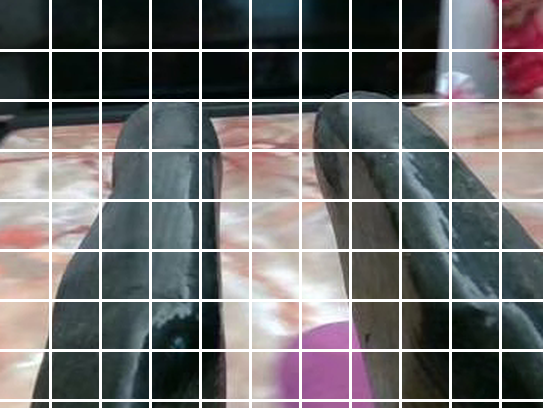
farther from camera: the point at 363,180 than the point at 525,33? No.
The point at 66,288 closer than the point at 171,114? Yes.
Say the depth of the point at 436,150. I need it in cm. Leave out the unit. 8.0
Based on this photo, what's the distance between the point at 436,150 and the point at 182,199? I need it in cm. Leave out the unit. 3.3
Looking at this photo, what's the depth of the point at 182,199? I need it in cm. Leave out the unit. 6.9
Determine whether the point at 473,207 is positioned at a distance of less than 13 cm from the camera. Yes.
